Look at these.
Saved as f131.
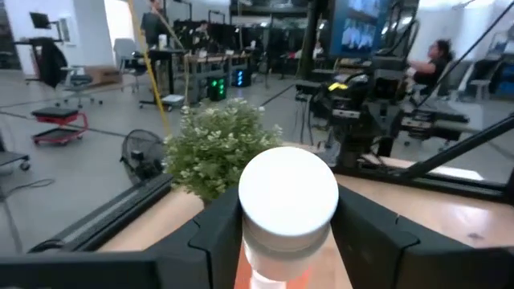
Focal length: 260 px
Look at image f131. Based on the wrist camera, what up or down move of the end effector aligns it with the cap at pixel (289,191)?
Up 0.011 m.
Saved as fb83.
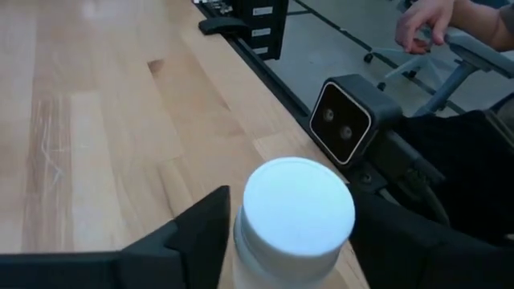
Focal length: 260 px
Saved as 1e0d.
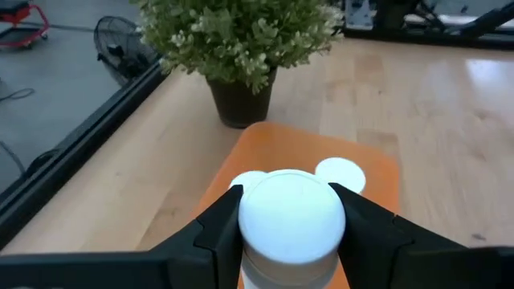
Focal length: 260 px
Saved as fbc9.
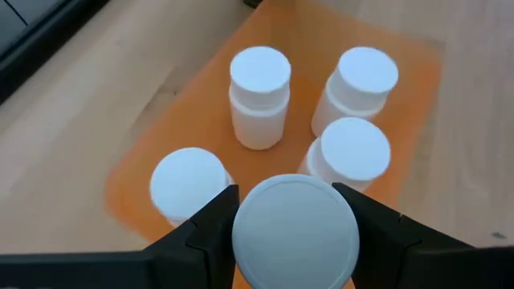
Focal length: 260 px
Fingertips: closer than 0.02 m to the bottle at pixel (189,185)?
Nope.
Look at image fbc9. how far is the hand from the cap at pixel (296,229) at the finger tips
0.037 m.
